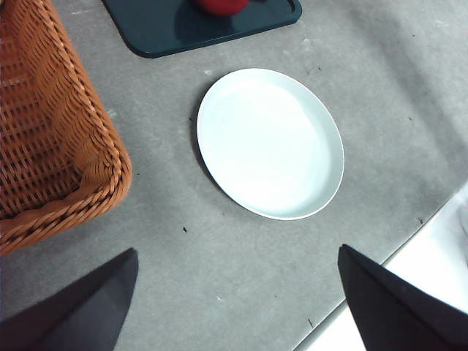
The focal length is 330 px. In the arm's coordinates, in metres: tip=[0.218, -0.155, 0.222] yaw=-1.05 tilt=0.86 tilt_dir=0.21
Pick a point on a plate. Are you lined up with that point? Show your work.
Plate: at (270, 142)
Going straight down, the gripper lands at: (164, 303)
Error right in the image ≈ 0.107 m
Error up in the image ≈ 0.180 m
Image right, in the arm's axes = (cos(yaw), sin(yaw)) = (cos(-1.05), sin(-1.05)) = (0.498, -0.867)
Image up, in the arm's axes = (-sin(yaw), cos(yaw)) = (0.867, 0.498)
Move = error right × image right + error up × image up = 0.107 × (0.498, -0.867) + 0.180 × (0.867, 0.498) = (0.209, -0.003) m
Target = tip + move = (0.218, -0.155) + (0.209, -0.003) = (0.427, -0.158) m
Distance to move = √(0.209² + (-0.003)²) = 0.209 m
Lined up (within 0.02 m)? 0.209 ≥ 0.02, so no
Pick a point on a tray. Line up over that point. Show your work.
Tray: at (183, 29)
Going straight down, the gripper lands at: (164, 303)
Error right in the image ≈ -0.009 m (measured parallel to the ground, though from here the point appears right of the landing spot)
Error up in the image ≈ 0.306 m
Image right, in the arm's axes = (cos(yaw), sin(yaw)) = (cos(-1.05), sin(-1.05)) = (0.498, -0.867)
Image up, in the arm's axes = (-sin(yaw), cos(yaw)) = (0.867, 0.498)
Move = error right × image right + error up × image up = -0.009 × (0.498, -0.867) + 0.306 × (0.867, 0.498) = (0.261, 0.160) m
Target = tip + move = (0.218, -0.155) + (0.261, 0.160) = (0.479, 0.005) m
Distance to move = √(0.261² + 0.160²) = 0.306 m
Lined up already (within 0.02 m)? 0.306 ≥ 0.02, so no
